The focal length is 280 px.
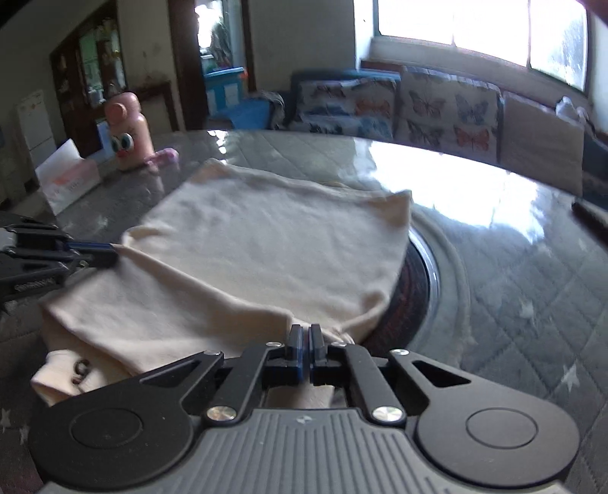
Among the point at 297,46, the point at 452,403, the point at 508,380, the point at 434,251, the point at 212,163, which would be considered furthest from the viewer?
the point at 297,46

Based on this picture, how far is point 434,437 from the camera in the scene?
0.147 feet

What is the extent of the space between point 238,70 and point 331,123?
2.482 metres

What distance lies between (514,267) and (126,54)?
3533 millimetres

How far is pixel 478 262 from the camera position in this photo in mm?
231

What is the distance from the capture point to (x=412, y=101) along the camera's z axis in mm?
1341

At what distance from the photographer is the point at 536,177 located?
1134 mm

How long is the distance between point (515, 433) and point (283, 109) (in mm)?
1797

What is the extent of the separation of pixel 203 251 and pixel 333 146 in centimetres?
31.3

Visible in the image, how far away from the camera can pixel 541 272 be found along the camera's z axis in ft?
0.701

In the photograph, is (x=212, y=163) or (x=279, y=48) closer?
(x=212, y=163)

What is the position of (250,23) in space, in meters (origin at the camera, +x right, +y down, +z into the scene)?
(-0.400, -1.792, 1.510)

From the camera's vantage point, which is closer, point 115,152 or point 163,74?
point 115,152

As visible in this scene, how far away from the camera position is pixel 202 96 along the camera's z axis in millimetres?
2331

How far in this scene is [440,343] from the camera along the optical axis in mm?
175

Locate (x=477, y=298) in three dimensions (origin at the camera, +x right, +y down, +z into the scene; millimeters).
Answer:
(141, 29, 199)

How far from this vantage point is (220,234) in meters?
0.278

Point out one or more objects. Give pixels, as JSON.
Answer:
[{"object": "round turntable ring", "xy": [433, 266]}]
